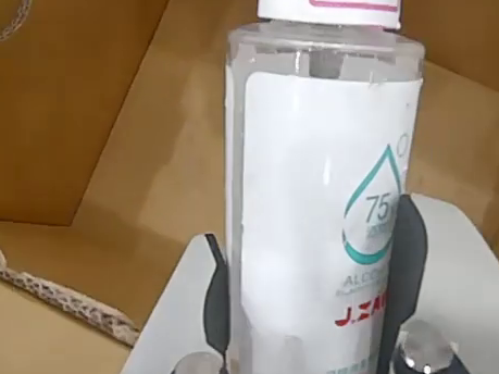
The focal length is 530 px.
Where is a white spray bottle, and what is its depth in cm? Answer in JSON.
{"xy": [322, 82], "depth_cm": 8.9}
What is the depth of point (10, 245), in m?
0.270
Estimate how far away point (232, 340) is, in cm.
11.3
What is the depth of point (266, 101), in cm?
9.3
